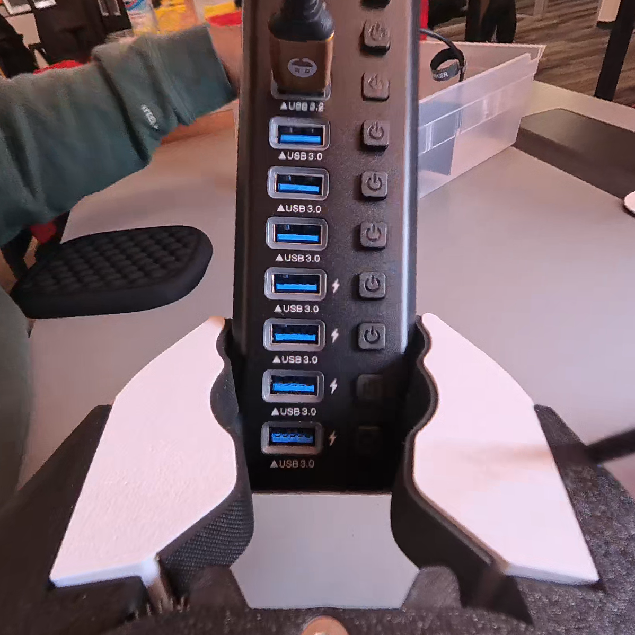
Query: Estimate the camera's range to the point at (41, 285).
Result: Approximately 399 mm
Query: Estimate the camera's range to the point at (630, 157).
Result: Approximately 482 mm
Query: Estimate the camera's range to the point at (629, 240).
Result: Approximately 363 mm
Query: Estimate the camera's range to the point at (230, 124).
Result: Approximately 786 mm
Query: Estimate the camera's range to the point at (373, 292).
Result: Approximately 112 mm
